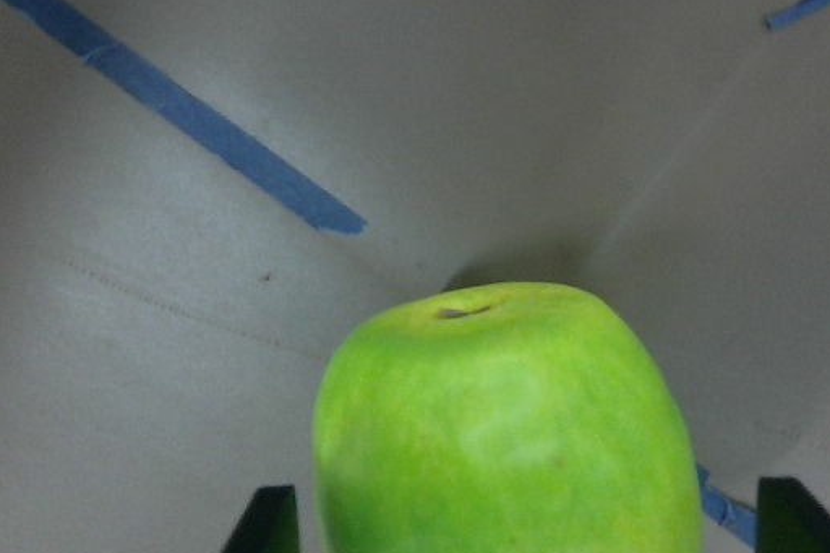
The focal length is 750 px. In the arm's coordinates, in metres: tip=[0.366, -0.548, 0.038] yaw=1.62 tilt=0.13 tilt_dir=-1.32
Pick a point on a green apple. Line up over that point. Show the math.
Green apple: pixel (504, 461)
Going straight down, the gripper lands at: (522, 498)
Offset right in the picture ≈ -0.001 m
Offset up in the picture ≈ 0.022 m
Picture right, in the arm's axes = (cos(yaw), sin(yaw)) = (cos(1.62), sin(1.62)) = (-0.049, 0.999)
Picture up, in the arm's axes = (-sin(yaw), cos(yaw)) = (-0.999, -0.049)
Move = offset right * picture right + offset up * picture up = -0.001 * (-0.049, 0.999) + 0.022 * (-0.999, -0.049) = (-0.022, -0.002) m
Target = tip + move = (0.366, -0.548) + (-0.022, -0.002) = (0.344, -0.550) m
Length of the move = sqrt((-0.022)^2 + (-0.002)^2) = 0.022 m
Already lined up (within 0.02 m)? 0.022 >= 0.02, so no
